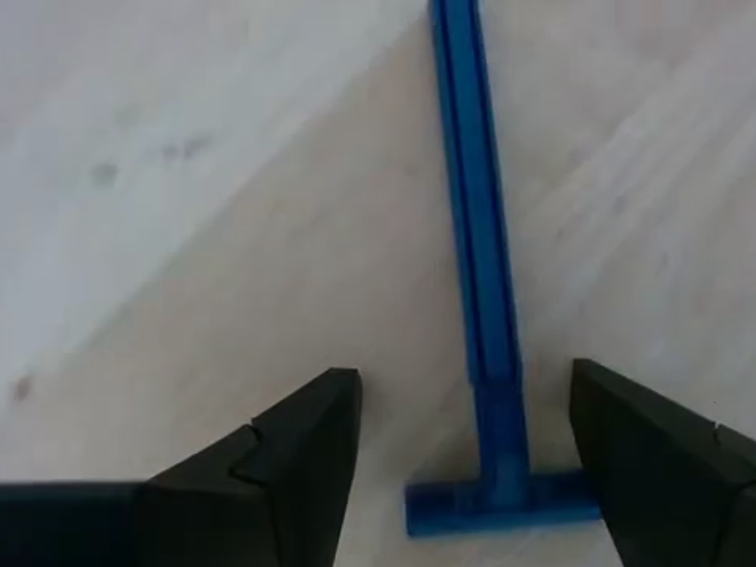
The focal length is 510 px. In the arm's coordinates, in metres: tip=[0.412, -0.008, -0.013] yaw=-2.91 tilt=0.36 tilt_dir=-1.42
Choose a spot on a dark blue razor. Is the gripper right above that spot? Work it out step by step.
Dark blue razor: at (481, 270)
Spot straight below the gripper: (462, 377)
Gap right in the picture ≈ 0.003 m
Gap up in the picture ≈ 0.023 m
Picture right, in the arm's axes = (cos(yaw), sin(yaw)) = (cos(-2.91), sin(-2.91)) = (-0.973, -0.230)
Picture up, in the arm's axes = (-sin(yaw), cos(yaw)) = (0.230, -0.973)
Move = gap right × picture right + gap up × picture up = 0.003 × (-0.973, -0.230) + 0.023 × (0.230, -0.973) = (0.002, -0.023) m
Target = tip + move = (0.412, -0.008) + (0.002, -0.023) = (0.414, -0.031) m
Distance to move = √(0.002² + (-0.023)²) = 0.023 m
Lined up (within 0.02 m)? 0.023 ≥ 0.02, so no
